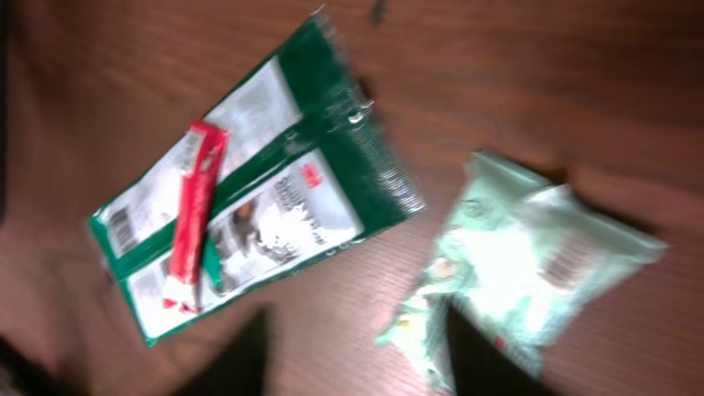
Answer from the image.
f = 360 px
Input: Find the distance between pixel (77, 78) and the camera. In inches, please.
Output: Approximately 13.6 in.
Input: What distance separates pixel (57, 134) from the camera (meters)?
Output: Approximately 0.375 m.
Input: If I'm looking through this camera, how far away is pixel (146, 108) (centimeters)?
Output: Approximately 30.6 cm.
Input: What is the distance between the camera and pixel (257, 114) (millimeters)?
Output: Approximately 241 mm.
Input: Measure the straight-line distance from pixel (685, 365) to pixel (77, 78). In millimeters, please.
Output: Approximately 497 mm.
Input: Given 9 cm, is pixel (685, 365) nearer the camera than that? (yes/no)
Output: No.
